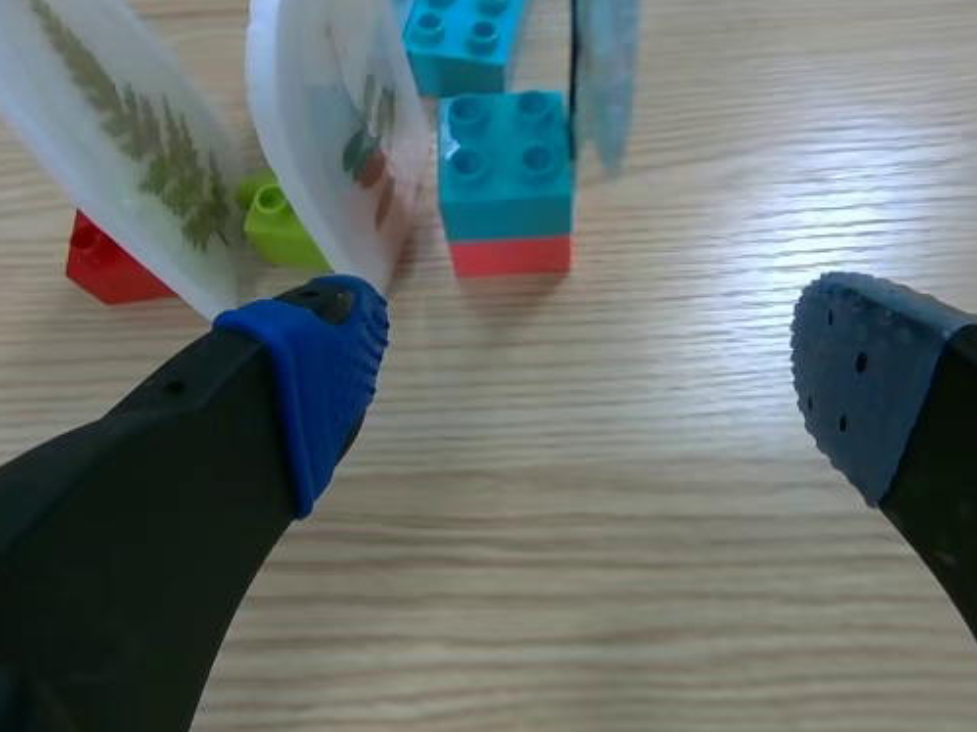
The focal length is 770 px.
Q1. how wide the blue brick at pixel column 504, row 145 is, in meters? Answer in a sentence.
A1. The blue brick at pixel column 504, row 145 measures 0.029m across.

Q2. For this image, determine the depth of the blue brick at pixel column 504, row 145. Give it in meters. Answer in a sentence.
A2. From where the picture was taken, the blue brick at pixel column 504, row 145 is about 0.175m away.

